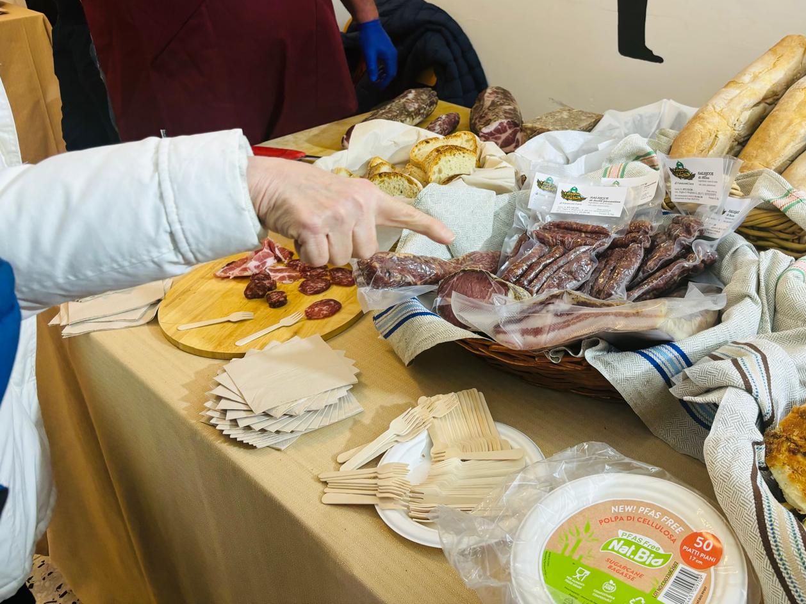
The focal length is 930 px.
In this image, the depth of the white paper plate at pixel (419,472) is roughly 3.2 feet.
In this image, the depth of the wicker basket at pixel (546,371) is roughly 3.4 feet.
In this image, the depth of the black trousers is roughly 7.4 feet.
In this image, the depth of the point at (342,316) is roughly 4.1 feet.
